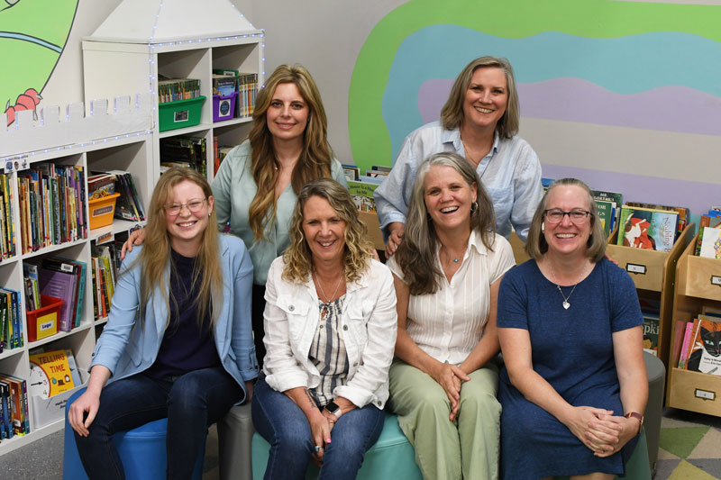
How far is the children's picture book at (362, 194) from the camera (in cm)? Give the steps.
Endpoints: (362, 179), (362, 211)
Real size ≈ 15.9 cm
Apparent size = 211 − 179 = 32 px
Focal length ≈ 840 px
Distance from the camera = focal length × real size / apparent size = 840 × 15.9 / 32 = 417.4 cm
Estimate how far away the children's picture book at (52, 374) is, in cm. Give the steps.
Endpoints: (50, 351), (50, 397)
Real size ≈ 19.1 cm
Apparent size = 397 − 351 = 46 px
Distance from the camera = focal length × real size / apparent size = 840 × 19.1 / 46 = 348.8 cm
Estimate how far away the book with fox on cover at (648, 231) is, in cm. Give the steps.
Endpoints: (619, 224), (677, 231)
Real size ≈ 24.9 cm
Apparent size = √((677 − 619)² + (231 − 224)²) = 58 px
Distance from the camera = focal length × real size / apparent size = 840 × 24.9 / 58 = 360.6 cm
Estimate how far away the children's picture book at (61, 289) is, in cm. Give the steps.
Endpoints: (69, 262), (60, 330)
Real size ≈ 28.2 cm
Apparent size = √((69 − 60)² + (330 − 262)²) = 69 px
Distance from the camera = focal length × real size / apparent size = 840 × 28.2 / 69 = 343.3 cm
